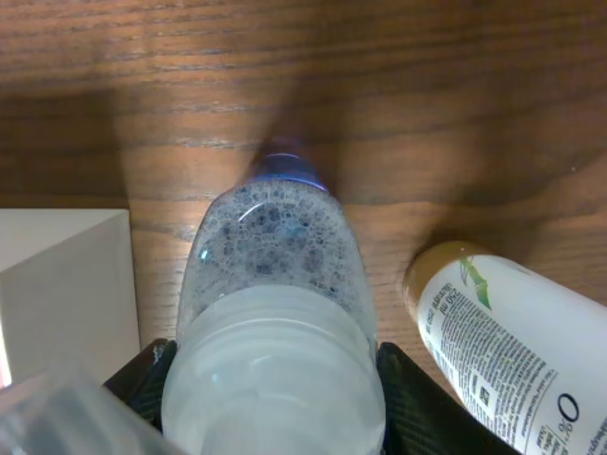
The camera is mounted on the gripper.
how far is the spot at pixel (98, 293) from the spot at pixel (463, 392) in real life ~5.4 in.
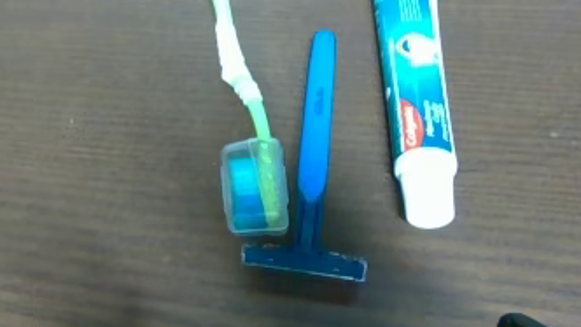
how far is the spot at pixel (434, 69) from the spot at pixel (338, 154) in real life ~2.0 in.
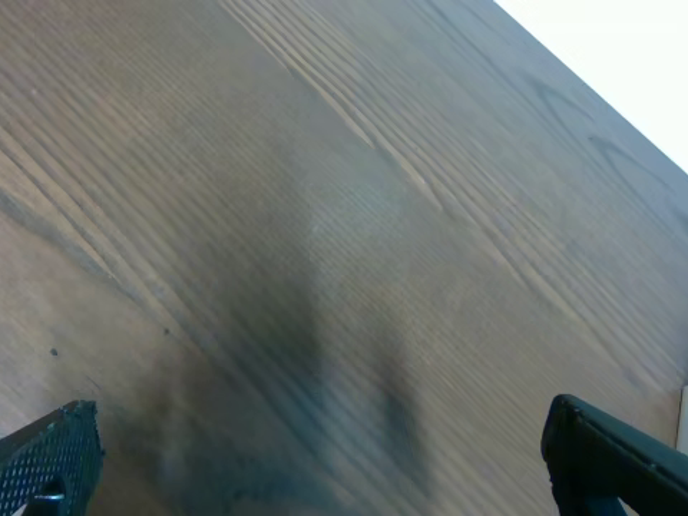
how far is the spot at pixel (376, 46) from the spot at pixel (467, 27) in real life ~5.9 in.
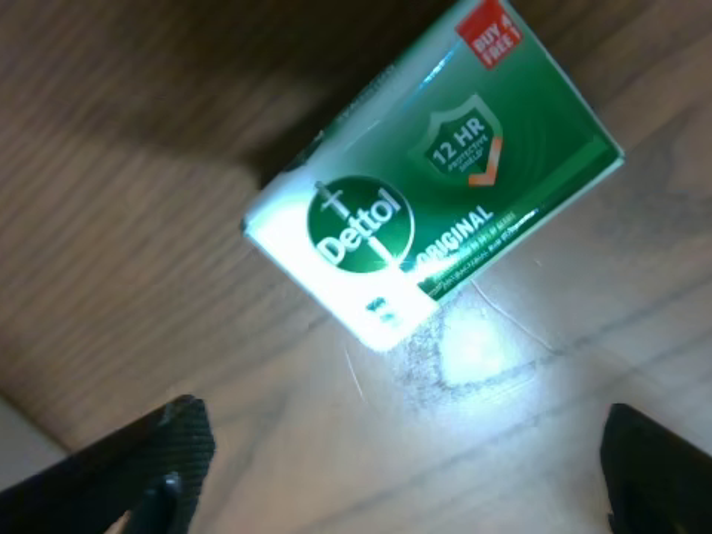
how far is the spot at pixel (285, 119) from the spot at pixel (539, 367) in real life ~4.7 in.
